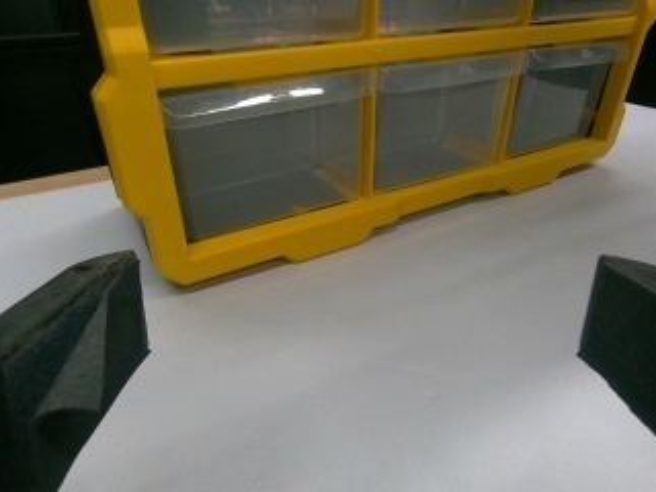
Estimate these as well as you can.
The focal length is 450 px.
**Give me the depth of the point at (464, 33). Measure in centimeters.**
26.9 cm.

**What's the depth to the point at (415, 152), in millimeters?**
It's 298 mm away.

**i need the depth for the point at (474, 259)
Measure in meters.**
0.275 m from the camera.

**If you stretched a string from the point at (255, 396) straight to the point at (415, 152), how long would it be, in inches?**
~7.5 in

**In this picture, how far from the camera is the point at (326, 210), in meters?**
0.277 m.

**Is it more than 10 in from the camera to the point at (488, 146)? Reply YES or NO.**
YES

